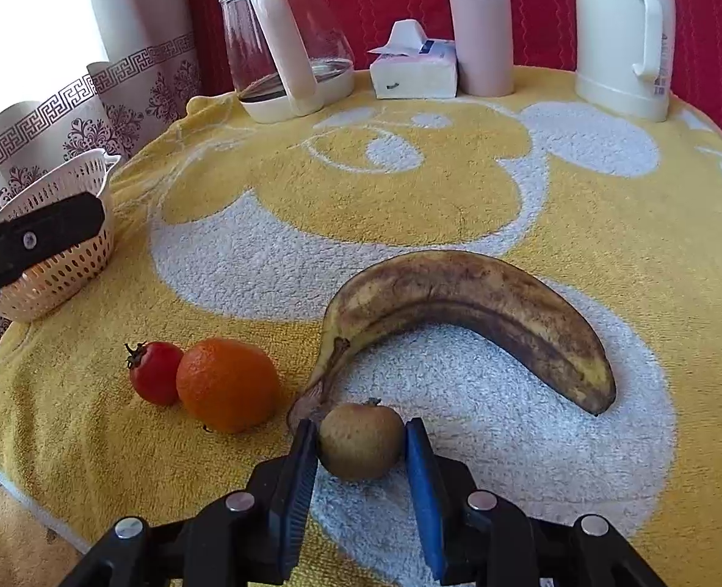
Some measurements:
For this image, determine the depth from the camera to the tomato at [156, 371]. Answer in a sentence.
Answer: The z-distance from the camera to the tomato at [156, 371] is 14.4 cm.
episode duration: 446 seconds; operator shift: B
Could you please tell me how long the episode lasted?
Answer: 446 seconds.
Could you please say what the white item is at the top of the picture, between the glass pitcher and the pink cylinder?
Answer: A pack of tissues.
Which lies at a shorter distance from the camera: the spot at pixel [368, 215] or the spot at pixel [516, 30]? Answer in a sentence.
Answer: Looking at the spot at pixel [368, 215] and the spot at pixel [516, 30], what sits nearer the lens is the spot at pixel [368, 215].
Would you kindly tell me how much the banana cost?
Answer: Sorry, the photo can't show its price.
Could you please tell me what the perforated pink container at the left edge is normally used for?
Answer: It is a basket, normally used for holding or carrying small items.
